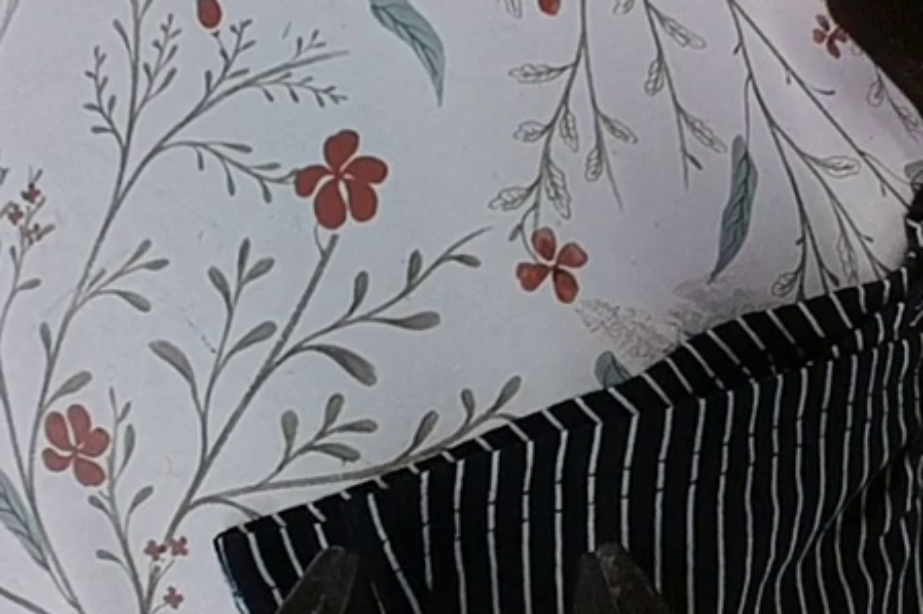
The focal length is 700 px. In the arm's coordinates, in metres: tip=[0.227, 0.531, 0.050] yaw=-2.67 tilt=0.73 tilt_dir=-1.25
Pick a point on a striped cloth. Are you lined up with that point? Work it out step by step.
Striped cloth: pixel (726, 510)
Spot straight below the gripper: (447, 536)
Offset right in the image ≈ 0.057 m
Offset up in the image ≈ 0.000 m
Image right, in the arm's axes = (cos(yaw), sin(yaw)) = (cos(-2.67), sin(-2.67)) = (-0.891, -0.454)
Image up, in the arm's axes = (-sin(yaw), cos(yaw)) = (0.454, -0.891)
Move = offset right × image right + offset up × image up = 0.057 × (-0.891, -0.454) + 0.000 × (0.454, -0.891) = (-0.051, -0.026) m
Goal = tip + move = (0.227, 0.531) + (-0.051, -0.026) = (0.176, 0.505) m
Distance to move = √((-0.051)² + (-0.026)²) = 0.057 m
Lined up (within 0.02 m)? 0.057 ≥ 0.02, so no
